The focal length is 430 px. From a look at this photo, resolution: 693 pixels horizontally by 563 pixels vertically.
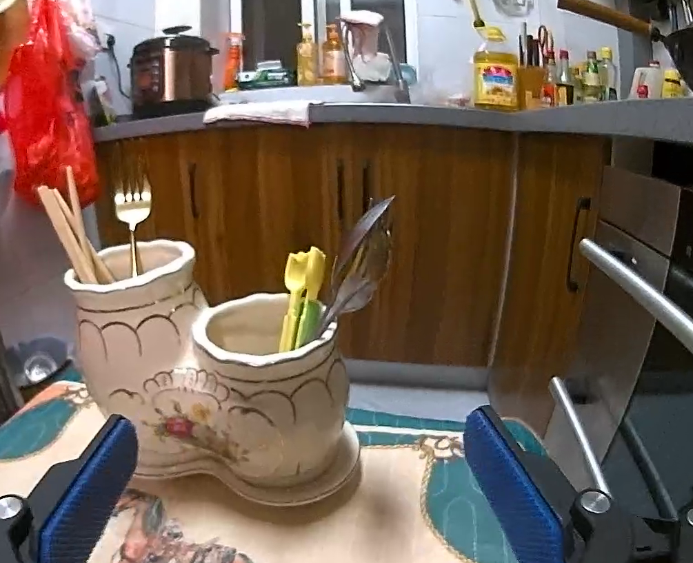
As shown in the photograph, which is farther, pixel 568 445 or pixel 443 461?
pixel 568 445

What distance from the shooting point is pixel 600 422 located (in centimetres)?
46.9

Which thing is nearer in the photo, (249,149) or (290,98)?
(249,149)

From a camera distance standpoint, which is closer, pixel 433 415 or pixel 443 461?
pixel 443 461

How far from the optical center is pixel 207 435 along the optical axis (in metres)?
0.22

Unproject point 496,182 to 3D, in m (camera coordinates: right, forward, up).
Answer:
(0.375, 0.997, 0.246)

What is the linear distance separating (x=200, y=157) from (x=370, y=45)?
26.52 inches

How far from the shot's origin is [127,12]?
1138 millimetres

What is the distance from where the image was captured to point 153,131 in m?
1.03

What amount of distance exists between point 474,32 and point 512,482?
5.321 feet

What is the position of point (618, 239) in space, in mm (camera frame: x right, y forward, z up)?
(355, 471, 58)

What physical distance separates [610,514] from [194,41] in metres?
1.40

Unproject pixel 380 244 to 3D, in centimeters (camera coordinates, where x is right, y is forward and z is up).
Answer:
(1.7, 21.0, 1.8)

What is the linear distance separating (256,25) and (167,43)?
0.62m

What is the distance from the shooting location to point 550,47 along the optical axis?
1.11m

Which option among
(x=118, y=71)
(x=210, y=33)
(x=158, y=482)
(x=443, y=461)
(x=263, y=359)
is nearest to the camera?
(x=263, y=359)

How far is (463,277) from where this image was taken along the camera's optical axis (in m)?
1.09

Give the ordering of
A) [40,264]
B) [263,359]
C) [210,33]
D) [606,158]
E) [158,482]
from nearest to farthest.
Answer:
[263,359], [158,482], [606,158], [40,264], [210,33]

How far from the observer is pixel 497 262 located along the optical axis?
1.07 metres

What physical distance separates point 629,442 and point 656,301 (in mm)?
202

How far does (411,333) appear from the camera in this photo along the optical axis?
116.7cm

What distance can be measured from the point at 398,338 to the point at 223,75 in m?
1.24

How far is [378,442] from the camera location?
303mm
